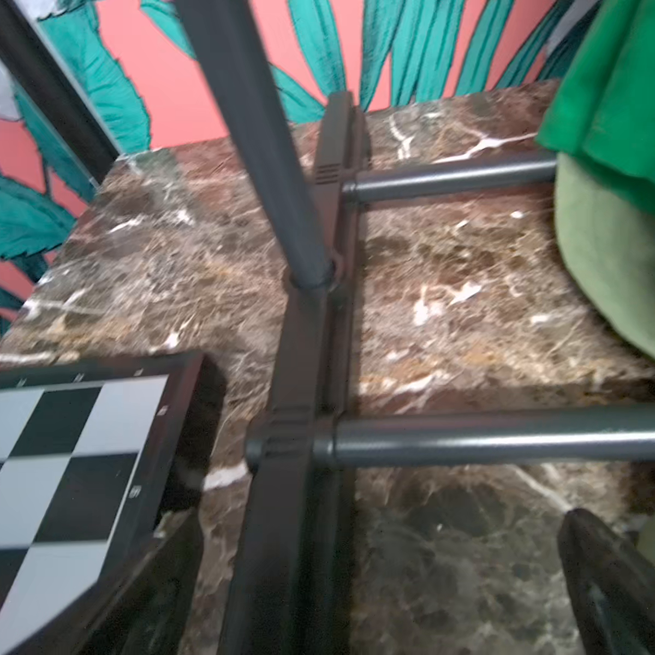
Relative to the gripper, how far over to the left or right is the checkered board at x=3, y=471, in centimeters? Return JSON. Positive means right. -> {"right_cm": -16.1}
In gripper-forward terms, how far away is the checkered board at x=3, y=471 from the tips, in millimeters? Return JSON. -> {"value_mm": 51}
